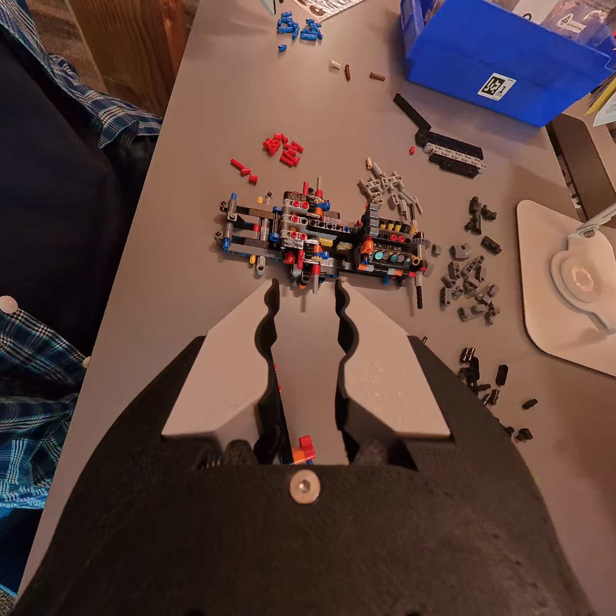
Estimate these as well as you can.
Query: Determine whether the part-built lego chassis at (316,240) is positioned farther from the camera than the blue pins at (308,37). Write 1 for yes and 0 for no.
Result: 0
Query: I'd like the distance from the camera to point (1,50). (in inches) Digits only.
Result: 7.1
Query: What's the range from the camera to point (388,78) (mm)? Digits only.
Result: 389
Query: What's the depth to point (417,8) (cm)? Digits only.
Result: 37.0
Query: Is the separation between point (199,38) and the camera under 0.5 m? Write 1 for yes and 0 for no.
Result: 1
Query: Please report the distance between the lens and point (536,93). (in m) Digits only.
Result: 0.398
